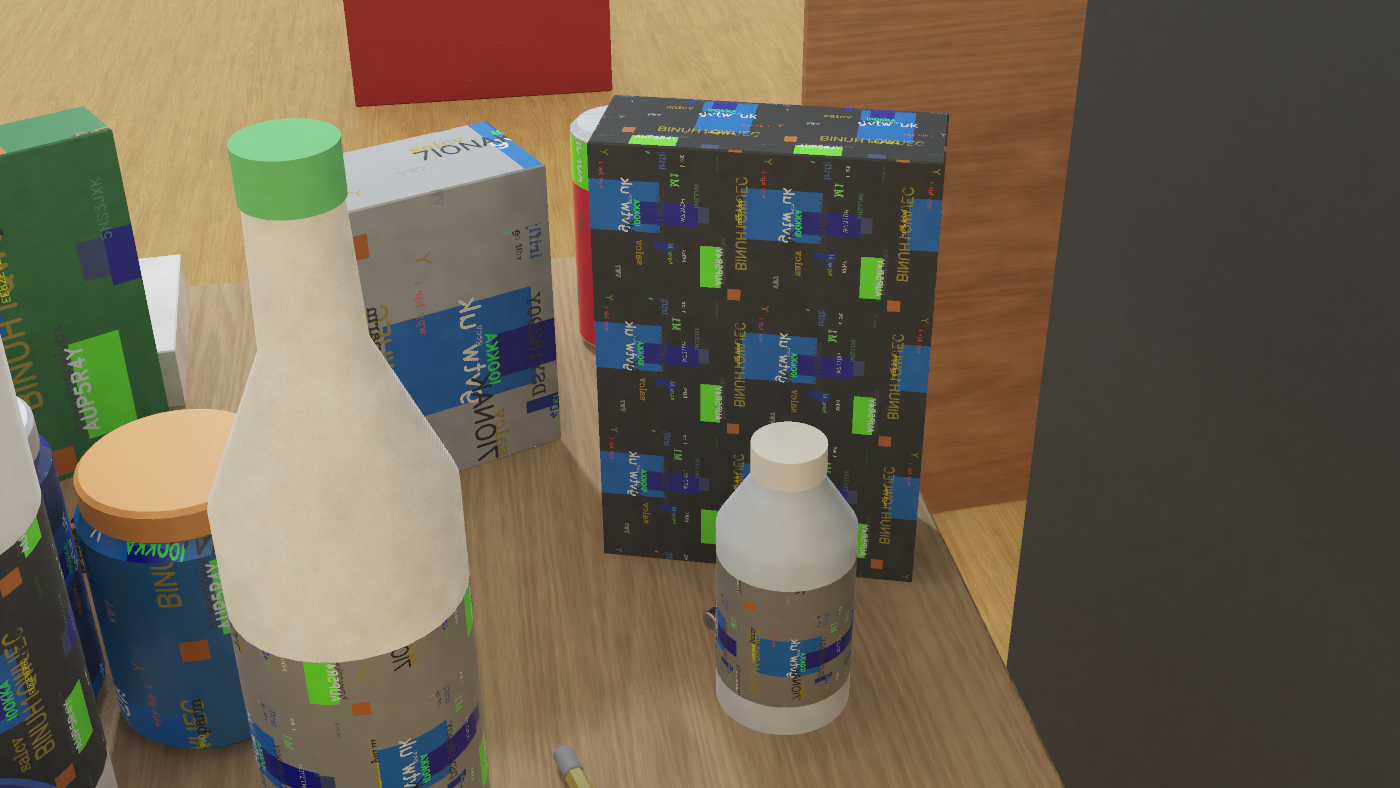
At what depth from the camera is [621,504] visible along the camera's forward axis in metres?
0.764

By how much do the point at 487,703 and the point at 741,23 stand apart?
367.2 centimetres

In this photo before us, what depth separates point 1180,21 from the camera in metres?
0.902

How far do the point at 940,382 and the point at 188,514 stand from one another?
5.629 ft

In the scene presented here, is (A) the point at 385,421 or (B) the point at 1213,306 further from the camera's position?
(B) the point at 1213,306

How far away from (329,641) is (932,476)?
189.3cm

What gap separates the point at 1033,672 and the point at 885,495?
563 mm

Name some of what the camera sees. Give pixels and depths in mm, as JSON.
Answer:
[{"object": "jar", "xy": [162, 576], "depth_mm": 617}]

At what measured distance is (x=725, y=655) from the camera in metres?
0.672

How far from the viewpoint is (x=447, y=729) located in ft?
1.716

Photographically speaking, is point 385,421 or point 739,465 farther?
point 739,465

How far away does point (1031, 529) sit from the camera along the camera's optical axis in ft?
4.015

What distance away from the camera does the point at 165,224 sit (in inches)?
125.81

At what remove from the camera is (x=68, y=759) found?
22.74 inches

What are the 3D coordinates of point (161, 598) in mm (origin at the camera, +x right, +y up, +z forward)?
(-204, -78, 622)

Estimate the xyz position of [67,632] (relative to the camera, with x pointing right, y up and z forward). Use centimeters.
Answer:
(-22.0, -8.3, 57.1)

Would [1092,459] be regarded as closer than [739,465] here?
No

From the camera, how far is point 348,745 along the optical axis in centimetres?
50.6
